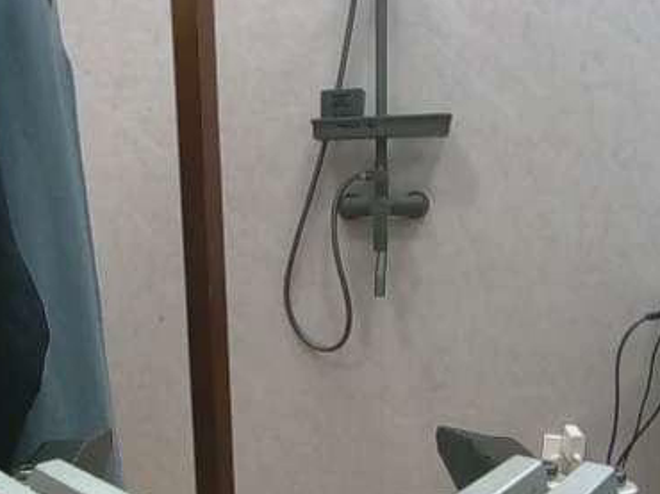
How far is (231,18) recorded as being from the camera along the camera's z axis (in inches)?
62.08

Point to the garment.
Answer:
(50,200)

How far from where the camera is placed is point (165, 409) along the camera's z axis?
66.51 inches

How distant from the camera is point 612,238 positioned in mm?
1541

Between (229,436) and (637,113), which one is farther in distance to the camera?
(637,113)

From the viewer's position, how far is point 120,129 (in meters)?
1.63

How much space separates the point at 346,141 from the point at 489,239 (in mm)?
373

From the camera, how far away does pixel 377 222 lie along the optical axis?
1.47m

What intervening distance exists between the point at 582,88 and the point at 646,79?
0.391ft

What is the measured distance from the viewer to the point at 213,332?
836 millimetres

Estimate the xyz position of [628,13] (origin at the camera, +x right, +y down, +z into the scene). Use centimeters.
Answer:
(58.6, -46.1, 149.4)

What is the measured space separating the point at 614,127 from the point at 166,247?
99.8cm

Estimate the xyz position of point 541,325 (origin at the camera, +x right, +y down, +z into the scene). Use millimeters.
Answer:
(451, 171, 1574)

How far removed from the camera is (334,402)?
1.64 meters

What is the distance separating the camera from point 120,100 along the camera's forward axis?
1625 millimetres

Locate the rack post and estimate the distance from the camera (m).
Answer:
(197, 166), 0.814 m

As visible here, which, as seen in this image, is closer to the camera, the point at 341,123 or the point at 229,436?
the point at 229,436

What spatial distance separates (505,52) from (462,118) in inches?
6.09

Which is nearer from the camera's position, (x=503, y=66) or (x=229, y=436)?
(x=229, y=436)
